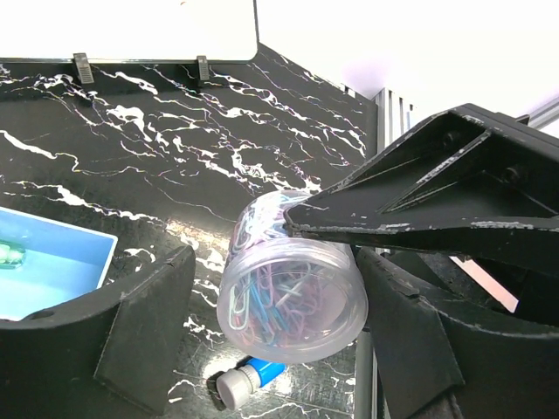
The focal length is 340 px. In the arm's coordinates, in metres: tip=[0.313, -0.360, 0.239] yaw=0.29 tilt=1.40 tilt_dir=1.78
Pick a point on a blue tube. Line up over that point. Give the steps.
Blue tube: pixel (268, 370)
Spot straight below the gripper: (276, 256)
Offset right in the image: about 0.092 m, ignoring height (the point only appears left of the landing spot because of the viewpoint)
Offset up in the image: about -0.027 m
Image right, in the arm's axes = (cos(yaw), sin(yaw)) = (cos(0.29), sin(0.29)) = (0.958, 0.286)
Image up, in the arm's axes = (-sin(yaw), cos(yaw)) = (-0.286, 0.958)
Move = offset right * image right + offset up * image up = 0.092 * (0.958, 0.286) + (-0.027) * (-0.286, 0.958) = (0.096, 0.000) m
New position = tip + move = (0.313, -0.360) + (0.096, 0.000) = (0.409, -0.360) m
Length of the move = sqrt(0.096^2 + 0.000^2) = 0.096 m
Already lined up (within 0.02 m)? 0.096 >= 0.02, so no
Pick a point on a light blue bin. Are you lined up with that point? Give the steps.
Light blue bin: pixel (66, 261)
Spot straight below the gripper: (276, 256)
Offset right in the image: about -0.104 m
Offset up in the image: about 0.055 m
Image right, in the arm's axes = (cos(yaw), sin(yaw)) = (cos(0.29), sin(0.29)) = (0.958, 0.286)
Image up, in the arm's axes = (-sin(yaw), cos(yaw)) = (-0.286, 0.958)
Move = offset right * image right + offset up * image up = -0.104 * (0.958, 0.286) + 0.055 * (-0.286, 0.958) = (-0.115, 0.023) m
New position = tip + move = (0.313, -0.360) + (-0.115, 0.023) = (0.198, -0.337) m
Length of the move = sqrt((-0.115)^2 + 0.023^2) = 0.117 m
Lined up (within 0.02 m)? 0.117 >= 0.02, so no
